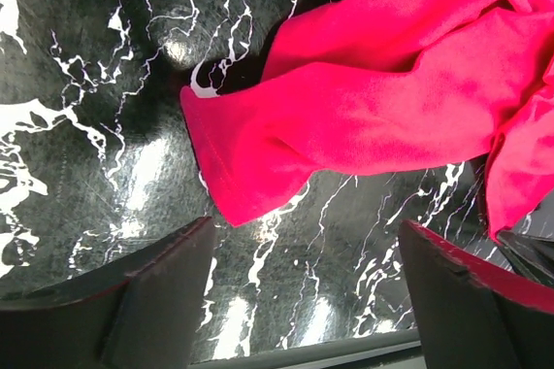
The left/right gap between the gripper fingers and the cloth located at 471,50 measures 10.5 cm to the right.
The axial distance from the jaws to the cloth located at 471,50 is 14.2 cm.
